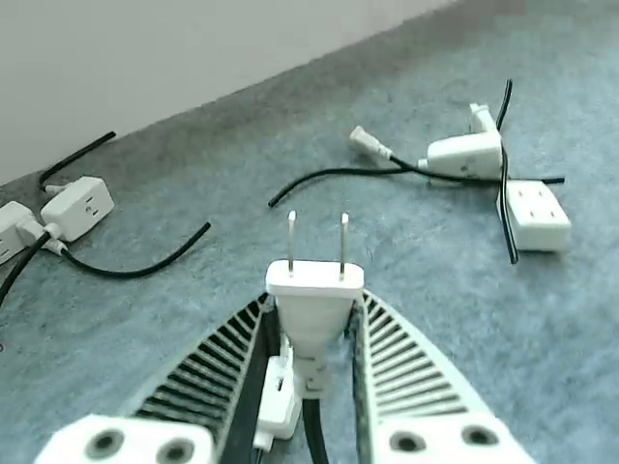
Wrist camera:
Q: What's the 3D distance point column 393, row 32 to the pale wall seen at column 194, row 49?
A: About 0.263 m apart.
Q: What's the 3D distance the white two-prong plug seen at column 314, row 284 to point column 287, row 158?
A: About 0.272 m apart.
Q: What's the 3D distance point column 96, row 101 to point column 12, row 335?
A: About 0.242 m apart.
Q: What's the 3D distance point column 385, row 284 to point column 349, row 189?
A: About 0.099 m apart.
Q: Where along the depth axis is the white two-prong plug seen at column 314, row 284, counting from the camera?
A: About 0.122 m from the camera.
